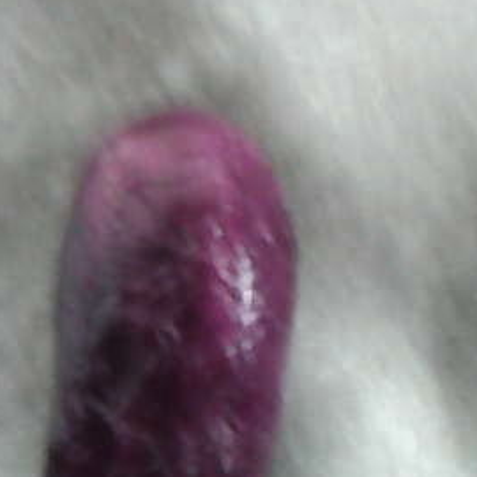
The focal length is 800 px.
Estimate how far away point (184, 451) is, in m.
0.134
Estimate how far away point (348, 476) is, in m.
0.162
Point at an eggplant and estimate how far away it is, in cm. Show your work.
Position in the image: (174, 310)
Opposite edges: (59, 400), (278, 421)
Size in pixels = sqrt((278 - 59)^2 + (421 - 400)^2) = 220 px
Physical size: about 3.9 cm
Depth = focal length * physical size / size in pixels = 800 * 3.9 / 220 = 14.2 cm
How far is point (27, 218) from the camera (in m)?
0.168
